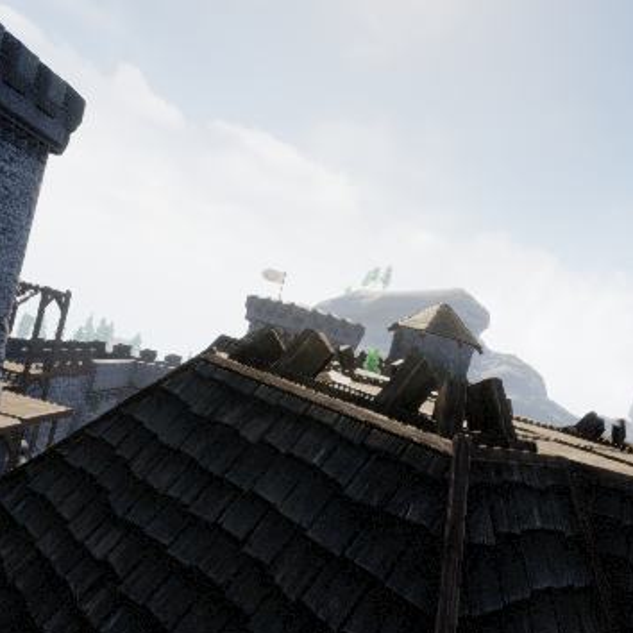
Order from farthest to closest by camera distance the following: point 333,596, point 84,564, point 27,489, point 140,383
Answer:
point 140,383 > point 27,489 > point 84,564 > point 333,596

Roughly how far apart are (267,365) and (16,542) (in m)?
2.46

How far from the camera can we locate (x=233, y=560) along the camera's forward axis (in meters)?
3.41

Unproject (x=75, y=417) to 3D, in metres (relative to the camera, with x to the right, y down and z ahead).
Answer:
(-20.43, 9.08, 50.69)

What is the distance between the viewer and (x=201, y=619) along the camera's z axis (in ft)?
10.5

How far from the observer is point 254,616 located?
3.01 m

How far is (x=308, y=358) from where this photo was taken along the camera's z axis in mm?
4986

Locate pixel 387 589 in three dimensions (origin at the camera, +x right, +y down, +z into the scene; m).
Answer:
(0.37, 1.41, 2.77)

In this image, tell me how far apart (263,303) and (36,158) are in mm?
42577

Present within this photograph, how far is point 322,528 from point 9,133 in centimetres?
3161

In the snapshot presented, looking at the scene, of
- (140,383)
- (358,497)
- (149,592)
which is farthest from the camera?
(140,383)

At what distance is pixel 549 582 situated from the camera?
3233 mm

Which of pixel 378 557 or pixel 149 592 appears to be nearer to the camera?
pixel 378 557

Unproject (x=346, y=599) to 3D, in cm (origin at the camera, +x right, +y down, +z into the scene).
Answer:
(16, 149, 283)

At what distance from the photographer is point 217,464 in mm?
4159

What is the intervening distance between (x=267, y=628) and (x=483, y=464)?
1.54m

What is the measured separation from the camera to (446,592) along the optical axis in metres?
2.55

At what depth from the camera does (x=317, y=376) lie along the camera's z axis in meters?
5.93

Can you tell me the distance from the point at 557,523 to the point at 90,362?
5213 centimetres

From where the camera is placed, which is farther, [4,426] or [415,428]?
[4,426]

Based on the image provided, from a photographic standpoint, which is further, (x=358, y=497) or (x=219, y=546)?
(x=219, y=546)

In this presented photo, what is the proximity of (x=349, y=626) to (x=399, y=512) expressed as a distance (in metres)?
0.66

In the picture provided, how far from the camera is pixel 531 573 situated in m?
3.16
